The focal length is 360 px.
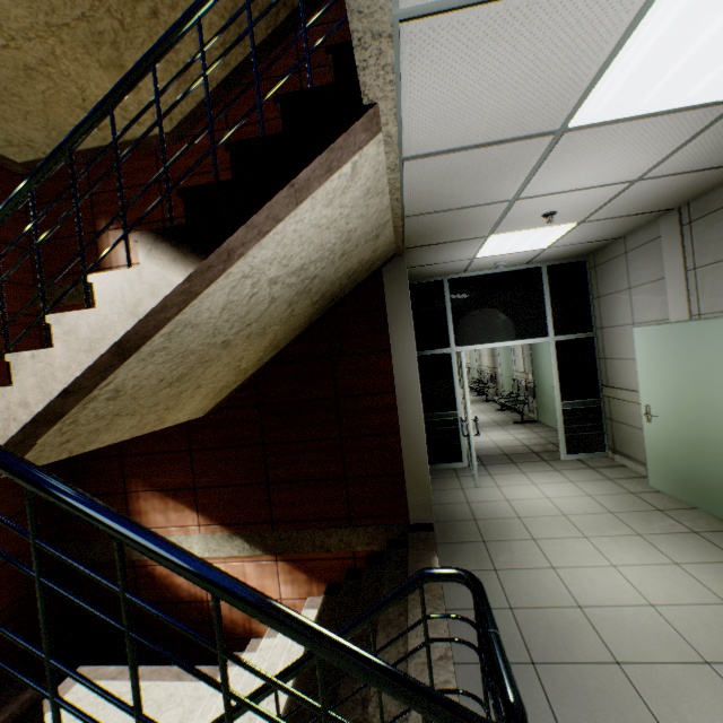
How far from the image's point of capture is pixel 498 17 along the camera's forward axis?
1.39 meters

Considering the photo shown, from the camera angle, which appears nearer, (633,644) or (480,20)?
(480,20)

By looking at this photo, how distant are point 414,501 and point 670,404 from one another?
10.3 feet

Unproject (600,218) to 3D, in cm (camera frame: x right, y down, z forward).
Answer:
(264, -158, 400)

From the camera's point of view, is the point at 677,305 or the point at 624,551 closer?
the point at 624,551

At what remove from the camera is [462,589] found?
3.08m

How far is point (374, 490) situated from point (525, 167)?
3.64m

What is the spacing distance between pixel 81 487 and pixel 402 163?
570cm

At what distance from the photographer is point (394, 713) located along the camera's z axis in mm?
2252

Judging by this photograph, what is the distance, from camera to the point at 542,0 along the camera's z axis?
1340mm

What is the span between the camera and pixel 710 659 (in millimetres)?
2193

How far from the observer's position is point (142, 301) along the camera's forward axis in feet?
5.99

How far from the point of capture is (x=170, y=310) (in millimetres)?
1945

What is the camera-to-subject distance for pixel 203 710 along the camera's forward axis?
12.9 ft

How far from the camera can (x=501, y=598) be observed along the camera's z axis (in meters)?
2.92

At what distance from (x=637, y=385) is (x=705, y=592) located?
291cm

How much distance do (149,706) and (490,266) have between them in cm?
739

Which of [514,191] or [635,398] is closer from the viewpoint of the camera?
[514,191]

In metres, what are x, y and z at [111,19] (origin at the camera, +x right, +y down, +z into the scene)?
(-2.21, -3.02, 3.20)

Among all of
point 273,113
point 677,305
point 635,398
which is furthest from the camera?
point 635,398

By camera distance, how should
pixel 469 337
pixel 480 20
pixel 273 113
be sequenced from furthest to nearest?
pixel 469 337
pixel 273 113
pixel 480 20

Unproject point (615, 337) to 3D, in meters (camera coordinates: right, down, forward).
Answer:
(3.78, -0.36, 5.39)

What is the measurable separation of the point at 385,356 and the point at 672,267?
3.38 m
